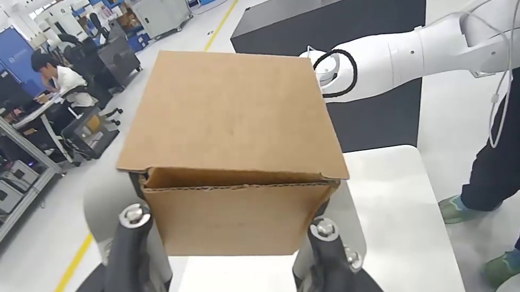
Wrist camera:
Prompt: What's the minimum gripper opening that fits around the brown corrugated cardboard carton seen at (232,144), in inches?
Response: 3.2

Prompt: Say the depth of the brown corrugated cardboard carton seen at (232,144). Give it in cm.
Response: 9.5

